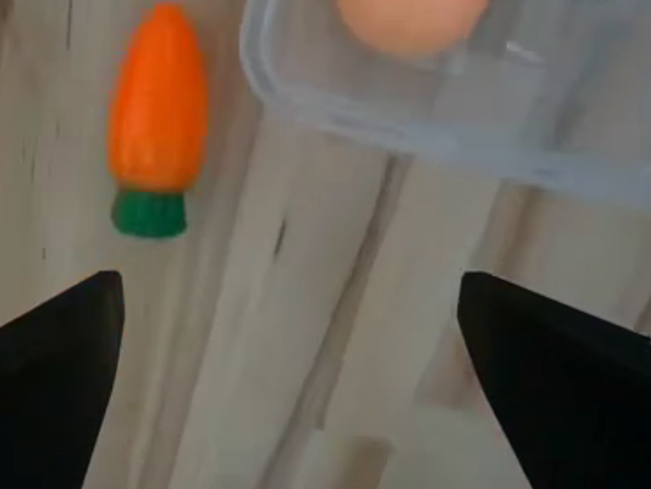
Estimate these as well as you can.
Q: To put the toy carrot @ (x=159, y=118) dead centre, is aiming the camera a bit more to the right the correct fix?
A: no
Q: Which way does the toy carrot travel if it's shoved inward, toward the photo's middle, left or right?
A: right
